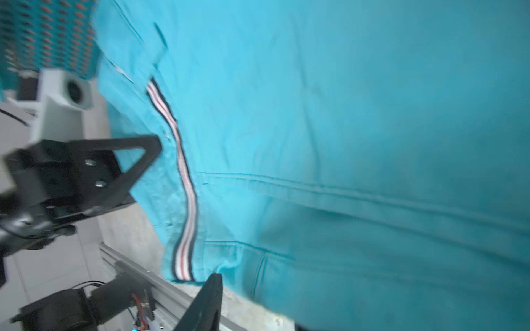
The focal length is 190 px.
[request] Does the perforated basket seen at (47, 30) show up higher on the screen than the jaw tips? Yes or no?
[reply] Yes.
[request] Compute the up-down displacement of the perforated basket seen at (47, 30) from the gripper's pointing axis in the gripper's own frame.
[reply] Jog 12.6 centimetres up.
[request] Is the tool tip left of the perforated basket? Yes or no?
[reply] no
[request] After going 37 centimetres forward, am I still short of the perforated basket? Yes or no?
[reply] no
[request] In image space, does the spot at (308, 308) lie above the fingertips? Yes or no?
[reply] No.
